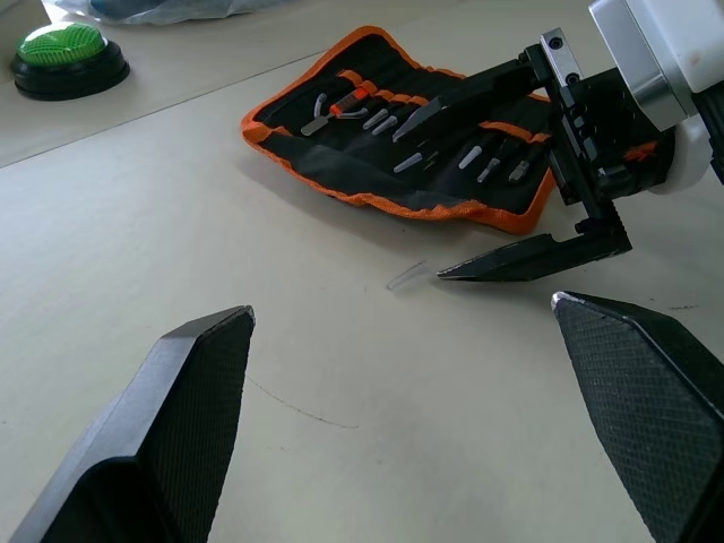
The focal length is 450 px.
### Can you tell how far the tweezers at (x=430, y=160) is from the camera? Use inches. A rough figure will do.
It's about 11 inches away.

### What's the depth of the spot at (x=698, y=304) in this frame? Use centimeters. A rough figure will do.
It's roughly 20 centimeters from the lens.

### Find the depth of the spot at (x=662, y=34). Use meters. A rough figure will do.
Roughly 0.13 meters.

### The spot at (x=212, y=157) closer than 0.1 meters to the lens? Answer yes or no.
no

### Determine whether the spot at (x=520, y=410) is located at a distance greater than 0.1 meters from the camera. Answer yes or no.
yes

